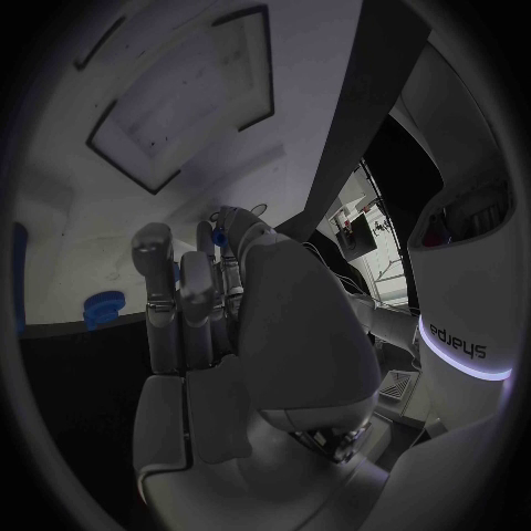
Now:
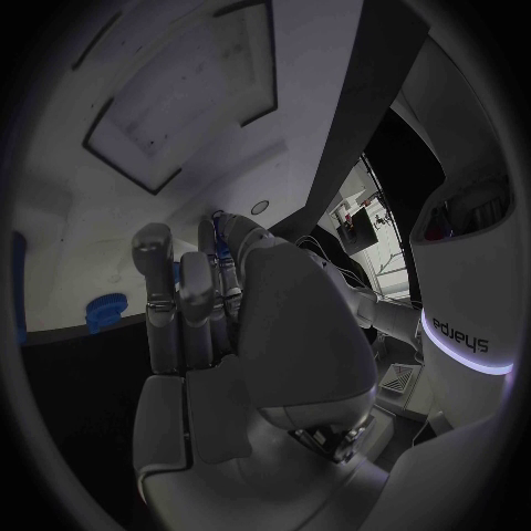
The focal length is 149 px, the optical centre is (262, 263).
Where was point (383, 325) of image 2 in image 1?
[381, 332]
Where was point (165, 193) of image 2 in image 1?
[164, 193]
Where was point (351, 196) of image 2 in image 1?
[350, 202]
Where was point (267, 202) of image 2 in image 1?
[265, 206]
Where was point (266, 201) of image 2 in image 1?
[264, 205]
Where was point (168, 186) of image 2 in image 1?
[168, 186]
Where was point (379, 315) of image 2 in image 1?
[377, 322]
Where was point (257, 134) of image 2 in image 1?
[255, 138]
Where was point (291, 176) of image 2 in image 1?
[289, 180]
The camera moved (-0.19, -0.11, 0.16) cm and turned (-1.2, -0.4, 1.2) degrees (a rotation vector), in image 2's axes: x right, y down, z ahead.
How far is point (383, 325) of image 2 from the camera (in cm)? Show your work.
Match in image 1: (381, 332)
Lens distortion: too large to triangulate
Estimated depth ≈ 39.0 cm
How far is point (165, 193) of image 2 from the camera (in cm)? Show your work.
Match in image 1: (164, 193)
Lens distortion: too large to triangulate
Estimated depth ≈ 8.2 cm
